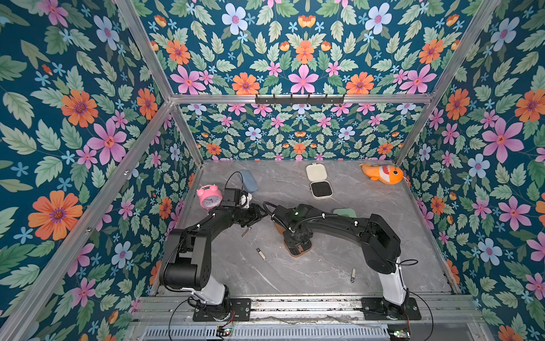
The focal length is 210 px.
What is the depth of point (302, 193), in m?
1.089
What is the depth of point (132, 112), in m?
0.754
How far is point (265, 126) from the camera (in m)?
1.085
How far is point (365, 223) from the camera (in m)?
0.530
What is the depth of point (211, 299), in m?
0.598
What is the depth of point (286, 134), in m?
1.125
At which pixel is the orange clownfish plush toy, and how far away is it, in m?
(387, 174), 1.060 m
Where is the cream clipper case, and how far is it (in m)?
(321, 188), 1.098 m
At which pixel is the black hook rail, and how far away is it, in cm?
(308, 100), 93.6 cm
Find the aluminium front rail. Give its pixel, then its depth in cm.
(144, 309), 76.6 cm
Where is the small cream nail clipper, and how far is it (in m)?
(264, 257), 0.875 m
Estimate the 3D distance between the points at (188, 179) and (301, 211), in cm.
79.5
